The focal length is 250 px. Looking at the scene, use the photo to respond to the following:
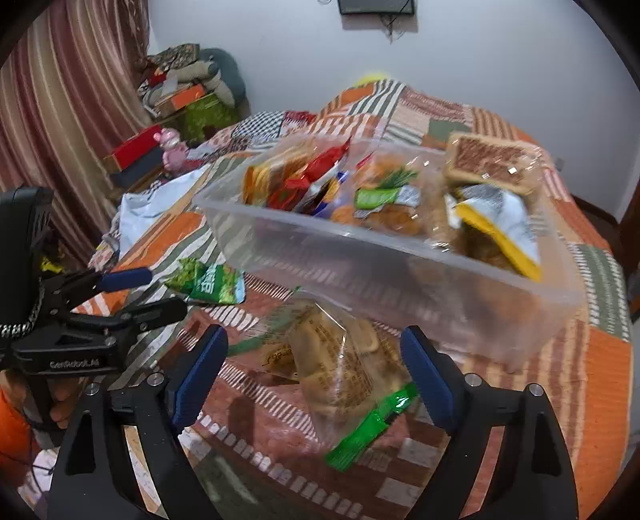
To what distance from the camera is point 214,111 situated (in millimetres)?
1263

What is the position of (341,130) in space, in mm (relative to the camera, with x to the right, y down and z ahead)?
(59, -277, 452)

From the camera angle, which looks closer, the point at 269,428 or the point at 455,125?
the point at 269,428

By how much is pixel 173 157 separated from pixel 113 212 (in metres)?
0.794

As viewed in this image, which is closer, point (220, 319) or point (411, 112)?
point (220, 319)

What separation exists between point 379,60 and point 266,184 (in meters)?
1.405

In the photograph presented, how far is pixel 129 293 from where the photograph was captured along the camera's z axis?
0.213m

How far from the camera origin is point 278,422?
0.118 metres

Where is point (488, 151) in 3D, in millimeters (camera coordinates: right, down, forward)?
(118, -77, 122)

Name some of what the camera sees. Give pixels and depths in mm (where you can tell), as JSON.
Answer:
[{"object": "green pea snack bag", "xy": [208, 284], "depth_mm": 184}, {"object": "striped curtain", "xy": [60, 120]}, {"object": "clear plastic bin", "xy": [359, 271]}]

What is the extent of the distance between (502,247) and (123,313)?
0.216 m

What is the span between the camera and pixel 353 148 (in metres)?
0.224

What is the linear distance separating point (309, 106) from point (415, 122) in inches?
46.84

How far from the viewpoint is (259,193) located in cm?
19.1

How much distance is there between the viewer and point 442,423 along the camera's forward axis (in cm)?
6.0

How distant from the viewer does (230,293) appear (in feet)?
0.622

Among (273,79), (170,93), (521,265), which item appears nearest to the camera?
(521,265)

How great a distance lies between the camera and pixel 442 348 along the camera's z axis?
0.141m
